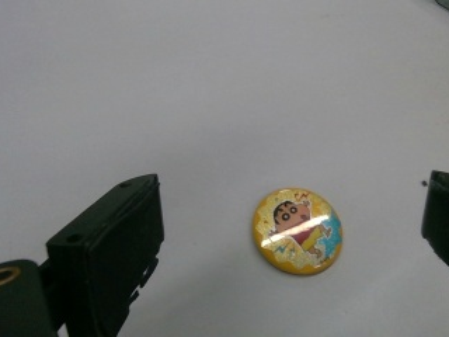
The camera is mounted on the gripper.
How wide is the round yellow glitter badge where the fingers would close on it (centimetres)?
4.3

